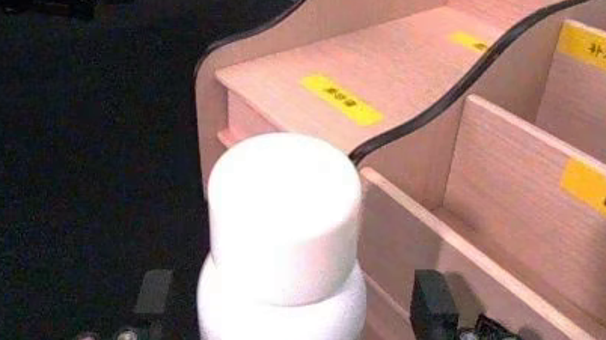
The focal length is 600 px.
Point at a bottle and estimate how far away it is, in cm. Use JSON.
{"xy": [281, 292], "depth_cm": 13.1}
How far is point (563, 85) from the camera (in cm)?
27.1
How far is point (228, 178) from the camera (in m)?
0.14
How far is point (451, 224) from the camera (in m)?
0.27
